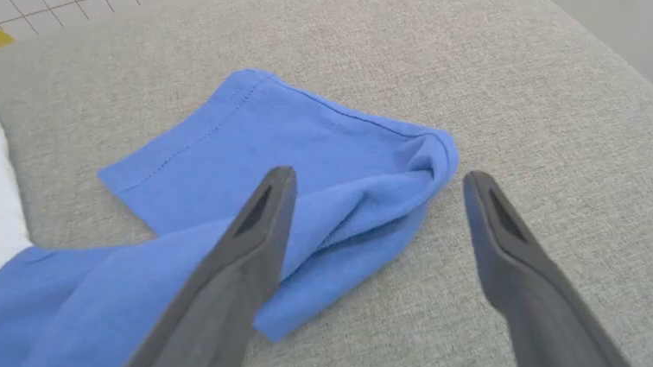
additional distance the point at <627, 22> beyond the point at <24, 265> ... 0.585 meters
